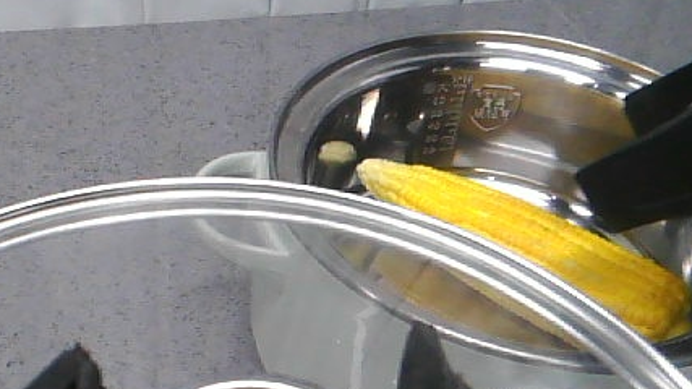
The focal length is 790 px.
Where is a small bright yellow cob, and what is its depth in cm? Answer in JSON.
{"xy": [627, 282], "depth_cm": 37.2}
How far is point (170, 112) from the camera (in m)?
0.628
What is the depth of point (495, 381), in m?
0.292
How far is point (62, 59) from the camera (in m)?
0.682
